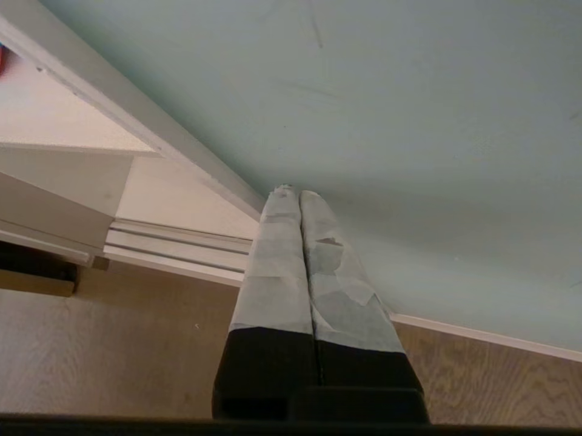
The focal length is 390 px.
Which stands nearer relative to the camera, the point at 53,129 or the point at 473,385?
the point at 53,129

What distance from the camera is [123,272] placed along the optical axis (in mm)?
1029

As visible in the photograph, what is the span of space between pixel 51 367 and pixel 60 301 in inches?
7.00

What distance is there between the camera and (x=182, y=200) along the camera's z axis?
3.092 feet

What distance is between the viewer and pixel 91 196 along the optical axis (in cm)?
91.2

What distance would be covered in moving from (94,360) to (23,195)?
0.472 m

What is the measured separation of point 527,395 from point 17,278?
1101mm

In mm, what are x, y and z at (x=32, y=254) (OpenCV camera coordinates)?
(-729, 103, 1046)

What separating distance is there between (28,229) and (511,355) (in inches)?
38.78

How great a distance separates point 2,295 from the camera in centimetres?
113.5

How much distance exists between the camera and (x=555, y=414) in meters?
0.699

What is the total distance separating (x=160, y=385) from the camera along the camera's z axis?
0.909 metres

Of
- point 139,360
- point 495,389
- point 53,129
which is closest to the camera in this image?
point 53,129

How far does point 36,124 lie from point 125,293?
632 millimetres

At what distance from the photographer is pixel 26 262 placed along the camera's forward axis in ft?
3.327

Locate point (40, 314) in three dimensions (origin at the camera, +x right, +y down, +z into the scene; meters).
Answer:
(-0.724, 0.280, 1.074)

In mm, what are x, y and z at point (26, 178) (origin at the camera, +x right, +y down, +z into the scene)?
(-538, -80, 755)

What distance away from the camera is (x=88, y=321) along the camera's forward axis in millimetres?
1018

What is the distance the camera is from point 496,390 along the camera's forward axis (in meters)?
0.728

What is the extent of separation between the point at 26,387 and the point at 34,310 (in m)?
0.209

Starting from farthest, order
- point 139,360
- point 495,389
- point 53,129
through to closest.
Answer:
point 139,360, point 495,389, point 53,129

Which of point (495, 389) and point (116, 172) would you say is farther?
point (116, 172)

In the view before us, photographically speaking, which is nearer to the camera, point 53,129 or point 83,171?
point 53,129
